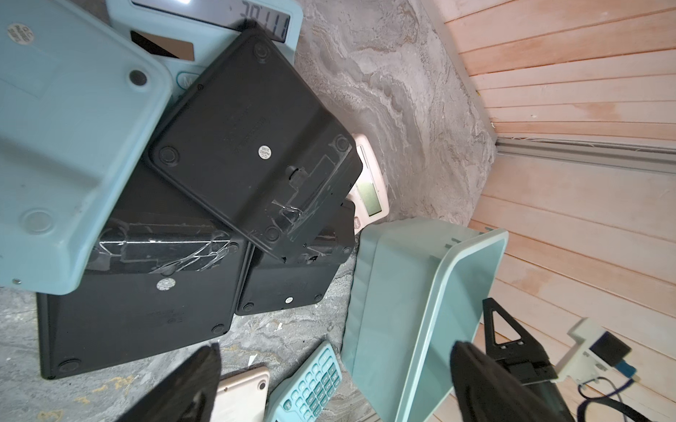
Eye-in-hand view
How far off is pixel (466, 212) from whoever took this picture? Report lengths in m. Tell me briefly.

I'd estimate 0.619 m.

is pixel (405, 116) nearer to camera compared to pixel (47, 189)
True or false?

false

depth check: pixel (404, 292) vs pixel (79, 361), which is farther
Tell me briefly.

That's pixel (404, 292).

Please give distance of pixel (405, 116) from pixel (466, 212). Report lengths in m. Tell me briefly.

That's roughly 0.367 m.

